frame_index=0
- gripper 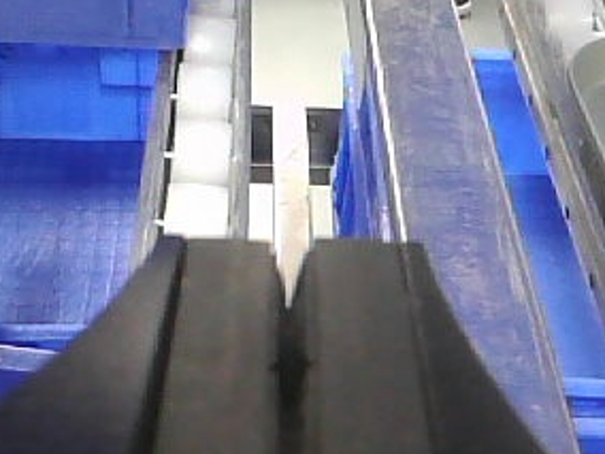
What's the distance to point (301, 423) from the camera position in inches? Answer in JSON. {"value_in": 3.5}
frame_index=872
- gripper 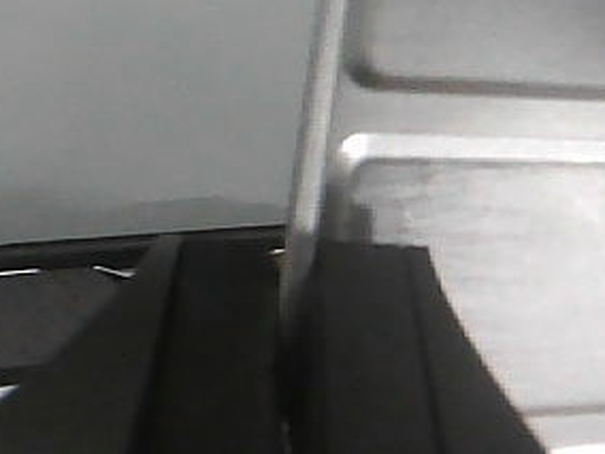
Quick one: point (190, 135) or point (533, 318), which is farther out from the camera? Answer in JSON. {"value": "point (190, 135)"}
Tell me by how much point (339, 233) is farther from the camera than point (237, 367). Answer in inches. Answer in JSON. {"value_in": 2.2}
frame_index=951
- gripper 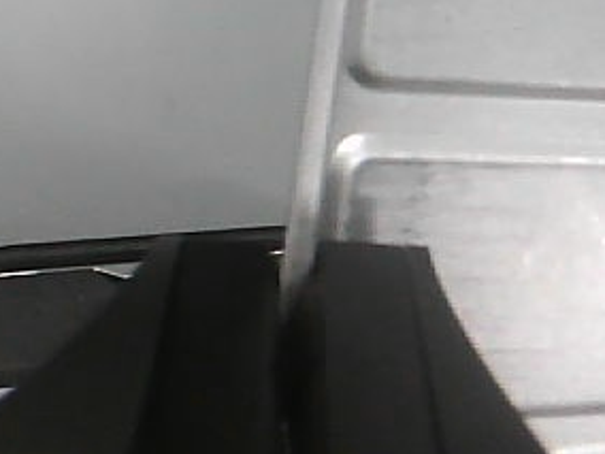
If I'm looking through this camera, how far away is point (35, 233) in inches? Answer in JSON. {"value_in": 38.8}
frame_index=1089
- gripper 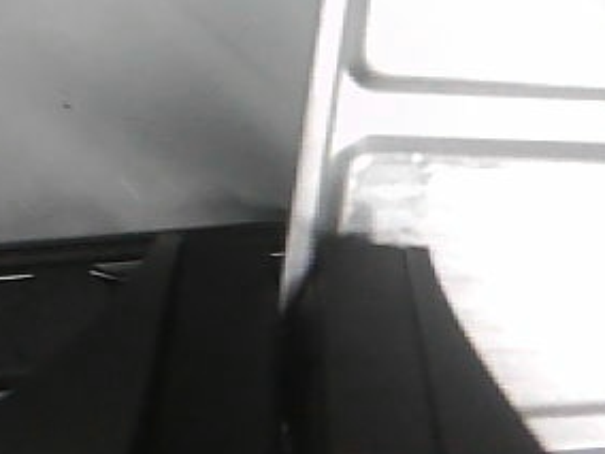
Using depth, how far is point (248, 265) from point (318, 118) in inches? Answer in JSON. {"value_in": 1.2}
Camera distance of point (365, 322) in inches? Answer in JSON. {"value_in": 4.3}
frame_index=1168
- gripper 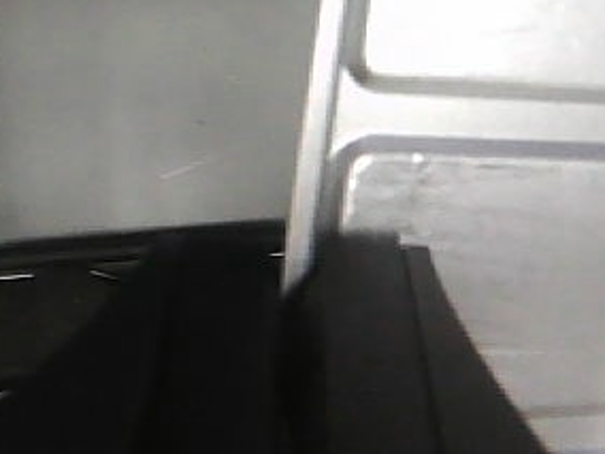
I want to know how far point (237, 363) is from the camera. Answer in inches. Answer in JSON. {"value_in": 4.0}
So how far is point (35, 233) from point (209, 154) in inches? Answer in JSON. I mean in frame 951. {"value_in": 7.3}
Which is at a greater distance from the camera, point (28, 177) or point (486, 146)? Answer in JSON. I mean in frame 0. {"value": "point (28, 177)"}
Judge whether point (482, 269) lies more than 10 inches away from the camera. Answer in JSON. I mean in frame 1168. {"value": false}
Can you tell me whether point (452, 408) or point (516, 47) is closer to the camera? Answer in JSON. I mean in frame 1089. {"value": "point (452, 408)"}
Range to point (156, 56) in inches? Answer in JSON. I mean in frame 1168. {"value_in": 39.1}
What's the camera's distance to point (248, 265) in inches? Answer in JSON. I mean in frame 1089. {"value_in": 4.6}
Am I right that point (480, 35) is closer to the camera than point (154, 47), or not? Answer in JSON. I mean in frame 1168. {"value": true}
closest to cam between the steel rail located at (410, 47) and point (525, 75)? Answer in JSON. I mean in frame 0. {"value": "steel rail located at (410, 47)"}
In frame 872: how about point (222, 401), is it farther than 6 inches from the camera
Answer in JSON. {"value": false}
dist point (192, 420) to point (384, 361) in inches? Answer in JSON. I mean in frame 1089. {"value_in": 0.8}
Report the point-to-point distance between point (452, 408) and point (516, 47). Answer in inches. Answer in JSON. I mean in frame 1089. {"value_in": 2.8}
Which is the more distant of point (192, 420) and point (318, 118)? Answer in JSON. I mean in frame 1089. {"value": "point (318, 118)"}
